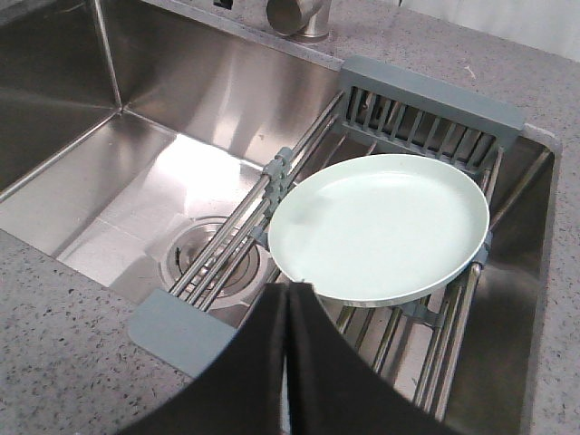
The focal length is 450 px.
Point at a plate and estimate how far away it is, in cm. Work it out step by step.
Location: (381, 228)
Opposite edges: (270, 247), (488, 213)
Size in the image = √((488 − 270)² + (247 − 213)²) = 221 px
Physical size ≈ 17.7 cm
Depth = focal length × physical size / size in the image = 450 × 17.7 / 221 = 36.0 cm
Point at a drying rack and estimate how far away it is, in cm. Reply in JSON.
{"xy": [391, 109], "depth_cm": 49.2}
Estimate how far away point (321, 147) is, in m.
0.514
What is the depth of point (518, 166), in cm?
46.6
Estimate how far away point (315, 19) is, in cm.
49.4
